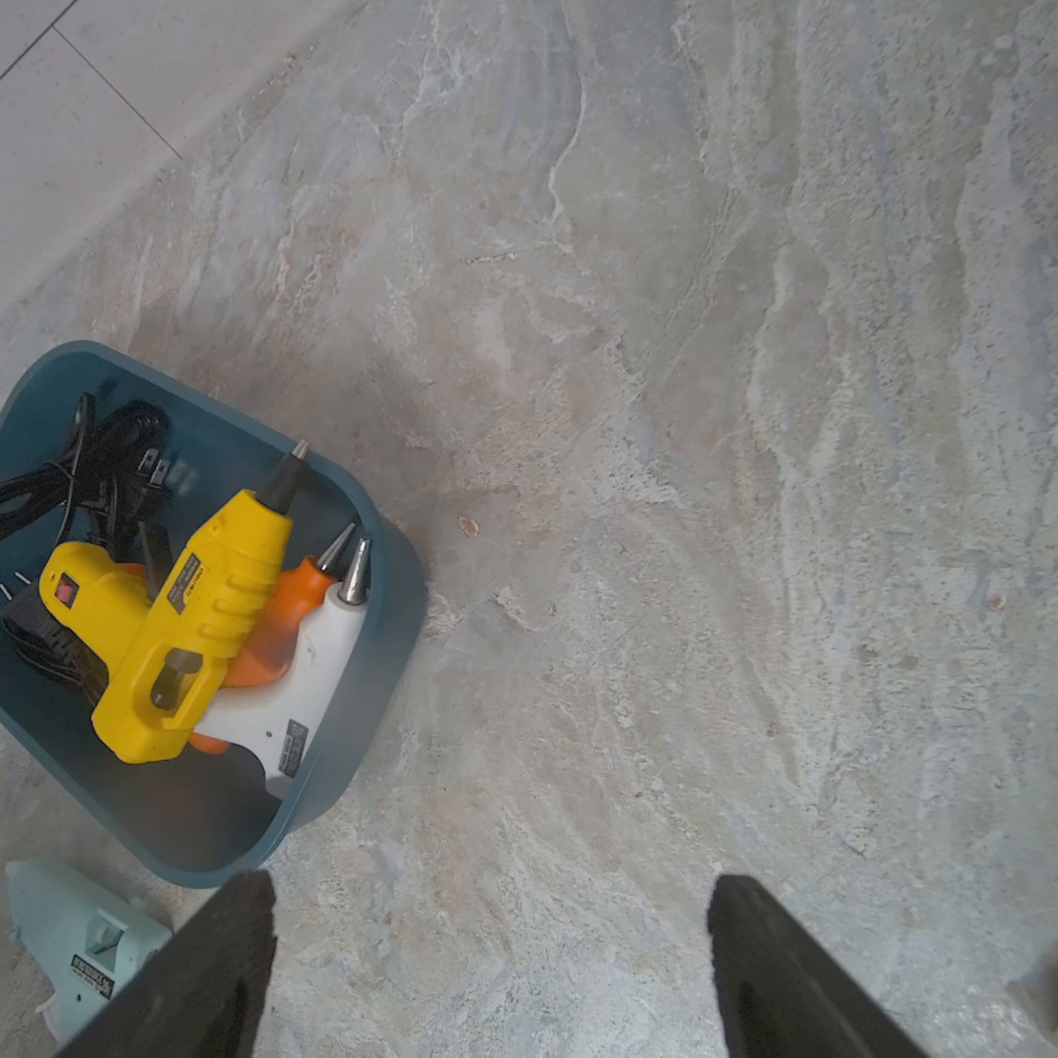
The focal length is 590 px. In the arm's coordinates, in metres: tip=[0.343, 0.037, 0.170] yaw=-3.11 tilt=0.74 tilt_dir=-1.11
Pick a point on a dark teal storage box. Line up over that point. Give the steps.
Dark teal storage box: at (189, 809)
Spot straight below the gripper: (632, 771)
Offset right in the picture ≈ -0.192 m
Offset up in the picture ≈ -0.020 m
Picture right, in the arm's axes = (cos(yaw), sin(yaw)) = (cos(-3.11), sin(-3.11)) = (-1.000, -0.032)
Picture up, in the arm's axes = (-sin(yaw), cos(yaw)) = (0.032, -1.000)
Move = offset right · picture right + offset up · picture up = -0.192 · (-1.000, -0.032) + (-0.020) · (0.032, -1.000) = (0.191, 0.026) m
Target = tip + move = (0.343, 0.037) + (0.191, 0.026) = (0.534, 0.063) m
Length of the move = √(0.191² + 0.026²) = 0.193 m
Already lined up (within 0.02 m)? 0.193 ≥ 0.02, so no
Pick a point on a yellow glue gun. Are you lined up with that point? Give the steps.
Yellow glue gun: at (165, 644)
Spot straight below the gripper: (632, 771)
Offset right in the picture ≈ -0.164 m
Offset up in the picture ≈ 0.045 m
Picture right, in the arm's axes = (cos(yaw), sin(yaw)) = (cos(-3.11), sin(-3.11)) = (-1.000, -0.032)
Picture up, in the arm's axes = (-sin(yaw), cos(yaw)) = (0.032, -1.000)
Move = offset right · picture right + offset up · picture up = -0.164 · (-1.000, -0.032) + 0.045 · (0.032, -1.000) = (0.165, -0.040) m
Target = tip + move = (0.343, 0.037) + (0.165, -0.040) = (0.508, -0.003) m
Length of the move = √(0.165² + (-0.040)²) = 0.170 m
Lined up (within 0.02 m)? 0.170 ≥ 0.02, so no
